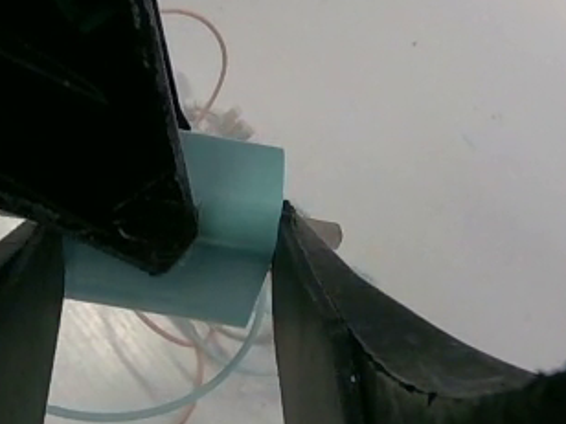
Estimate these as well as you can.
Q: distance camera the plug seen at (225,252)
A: 141 mm or so.
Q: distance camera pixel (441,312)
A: 481 mm or so.
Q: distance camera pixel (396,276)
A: 486 mm or so.
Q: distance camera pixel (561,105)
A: 566 mm or so.
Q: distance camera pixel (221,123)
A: 506 mm or so.
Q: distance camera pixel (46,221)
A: 121 mm or so.
